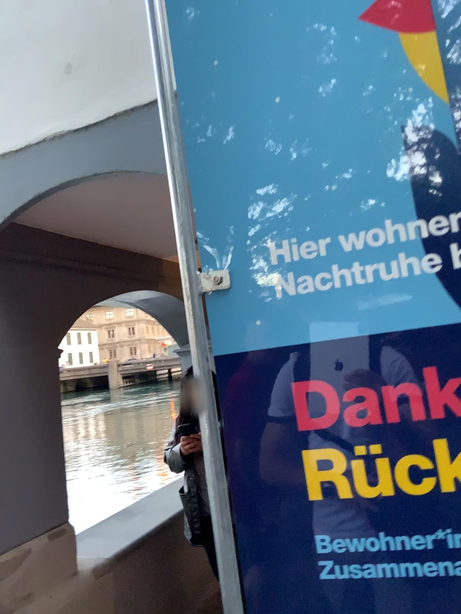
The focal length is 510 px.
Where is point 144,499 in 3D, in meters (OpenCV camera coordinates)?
(-0.50, 1.16, 2.99)

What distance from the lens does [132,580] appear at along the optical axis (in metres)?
2.39

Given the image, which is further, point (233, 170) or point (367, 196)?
point (233, 170)

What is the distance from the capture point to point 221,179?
2.59 ft

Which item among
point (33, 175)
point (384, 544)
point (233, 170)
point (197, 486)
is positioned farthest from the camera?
point (197, 486)

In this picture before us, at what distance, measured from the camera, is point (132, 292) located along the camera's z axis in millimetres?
2803

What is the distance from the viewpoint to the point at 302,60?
0.77 m

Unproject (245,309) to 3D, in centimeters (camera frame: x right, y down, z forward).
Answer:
(2, 1, 77)

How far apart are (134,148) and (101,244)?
3.42 ft

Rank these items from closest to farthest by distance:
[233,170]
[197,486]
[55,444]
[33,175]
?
[233,170]
[33,175]
[55,444]
[197,486]

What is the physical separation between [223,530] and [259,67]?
701 mm

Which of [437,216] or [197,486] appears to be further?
[197,486]

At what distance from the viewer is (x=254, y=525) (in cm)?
75

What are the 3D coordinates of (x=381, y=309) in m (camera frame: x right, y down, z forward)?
(0.21, 0.01, 0.72)

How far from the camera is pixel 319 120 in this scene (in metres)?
0.76

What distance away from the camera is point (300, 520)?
730mm

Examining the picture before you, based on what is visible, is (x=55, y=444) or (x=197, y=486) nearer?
(x=55, y=444)

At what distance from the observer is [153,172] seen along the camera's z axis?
165 cm

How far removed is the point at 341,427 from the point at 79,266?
2005 millimetres

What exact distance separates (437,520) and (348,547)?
0.12 m

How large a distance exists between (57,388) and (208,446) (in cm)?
165

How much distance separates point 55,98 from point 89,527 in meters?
2.04

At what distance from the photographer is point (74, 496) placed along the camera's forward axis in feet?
9.95
